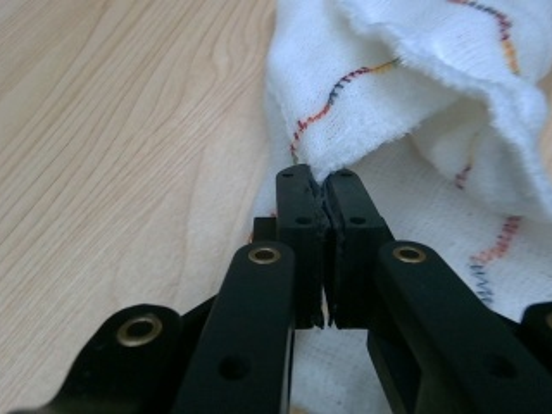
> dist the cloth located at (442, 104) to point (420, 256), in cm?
About 4.7 centimeters, straight-line.
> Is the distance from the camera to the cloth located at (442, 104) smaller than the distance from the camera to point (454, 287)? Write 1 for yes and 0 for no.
0
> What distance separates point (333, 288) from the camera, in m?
About 0.085 meters from the camera.
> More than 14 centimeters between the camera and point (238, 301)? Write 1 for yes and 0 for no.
0
